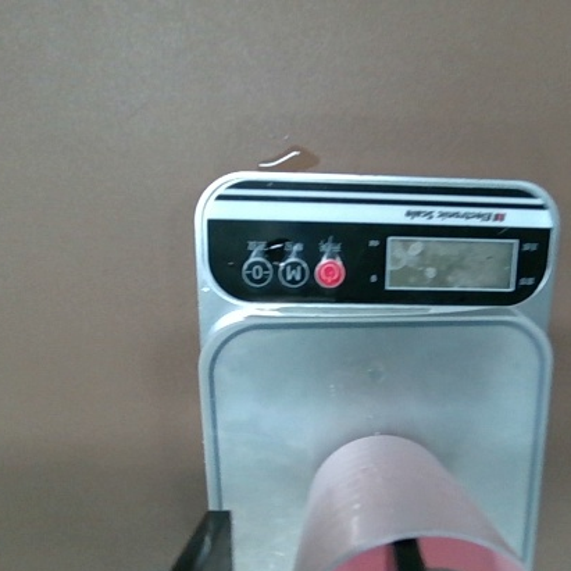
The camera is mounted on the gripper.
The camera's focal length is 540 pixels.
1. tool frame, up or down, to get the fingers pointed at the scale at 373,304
up
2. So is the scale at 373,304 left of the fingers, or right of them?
right
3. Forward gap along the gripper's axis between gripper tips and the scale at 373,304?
about 6.1cm
